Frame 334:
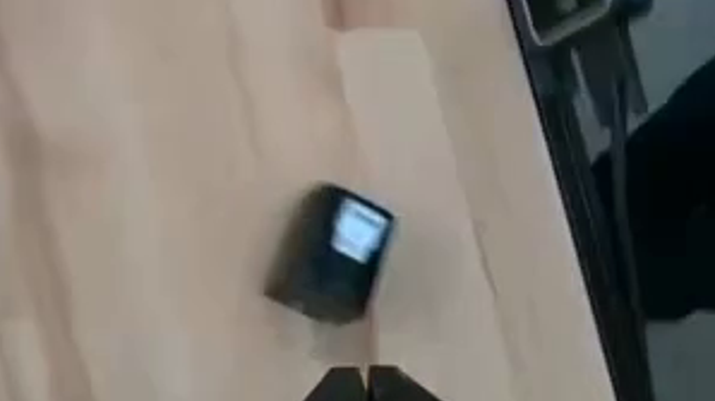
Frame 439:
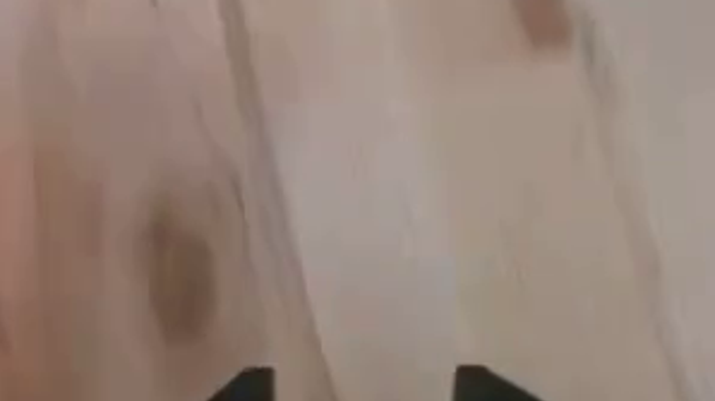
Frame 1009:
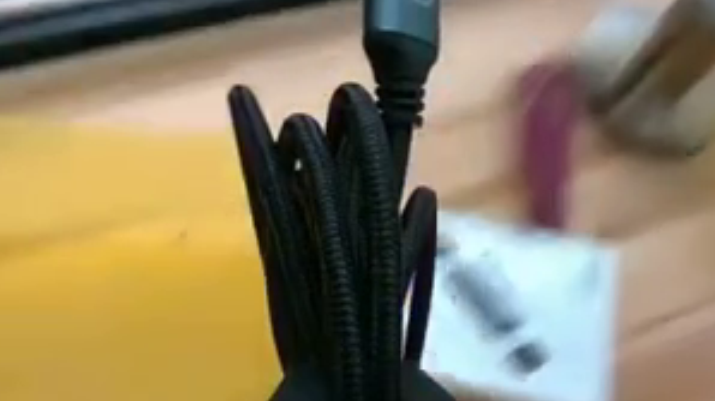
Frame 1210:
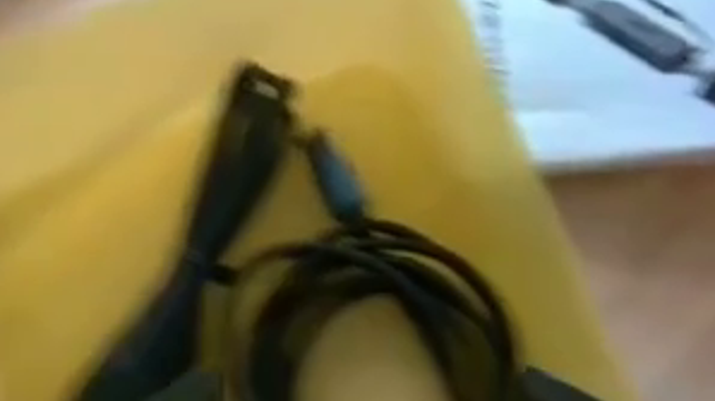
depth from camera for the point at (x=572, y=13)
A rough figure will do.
28 cm
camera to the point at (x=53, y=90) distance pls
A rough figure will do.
29 cm
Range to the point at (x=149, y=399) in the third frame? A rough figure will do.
31 cm
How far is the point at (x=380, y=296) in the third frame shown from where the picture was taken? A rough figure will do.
10 cm
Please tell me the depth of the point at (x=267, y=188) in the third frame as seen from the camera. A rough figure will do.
11 cm
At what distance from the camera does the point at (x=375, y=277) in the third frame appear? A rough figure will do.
10 cm
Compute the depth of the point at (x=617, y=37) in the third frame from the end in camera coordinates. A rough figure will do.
22 cm
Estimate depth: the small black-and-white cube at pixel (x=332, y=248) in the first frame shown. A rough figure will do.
27 cm
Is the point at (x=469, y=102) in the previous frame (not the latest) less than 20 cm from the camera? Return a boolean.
False
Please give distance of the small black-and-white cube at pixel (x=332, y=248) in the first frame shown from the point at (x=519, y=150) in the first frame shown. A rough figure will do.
13 cm
